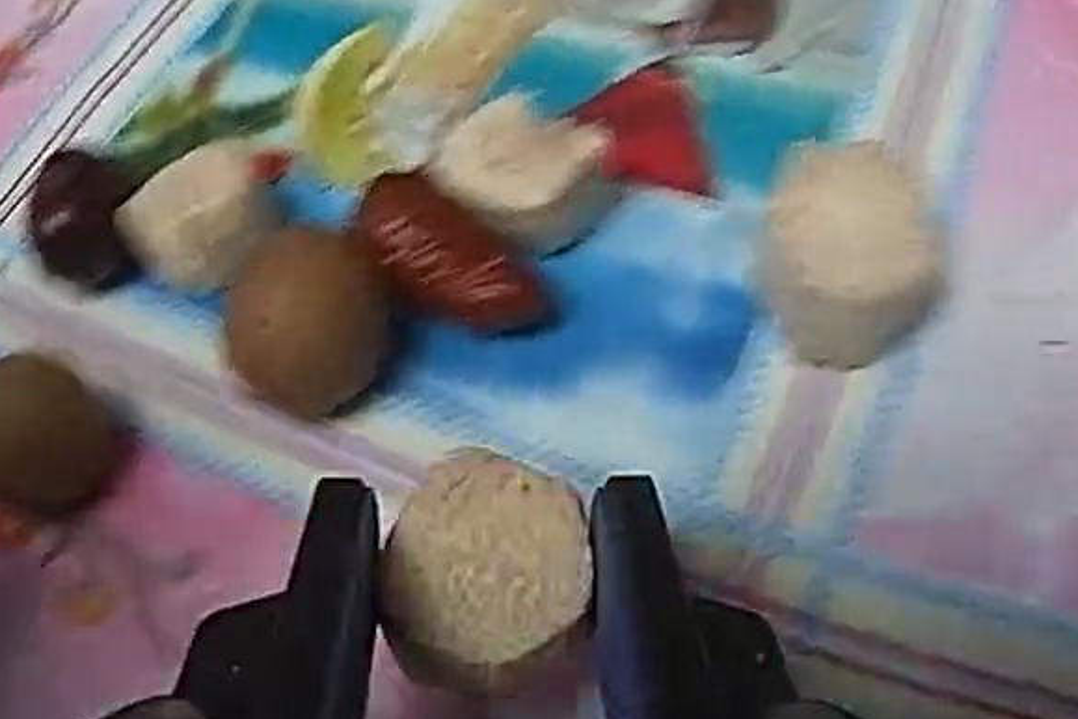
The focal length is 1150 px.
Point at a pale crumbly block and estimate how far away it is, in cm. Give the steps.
Pixel: (855, 239)
Edges: (850, 144), (850, 367)
Apparent size = 367 − 144 = 223 px
True size ≈ 3.0 cm
Depth = focal length × true size / apparent size = 1150 × 3.0 / 223 = 15.5 cm
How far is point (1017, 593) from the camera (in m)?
0.126
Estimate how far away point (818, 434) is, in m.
0.146
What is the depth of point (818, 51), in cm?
18.8
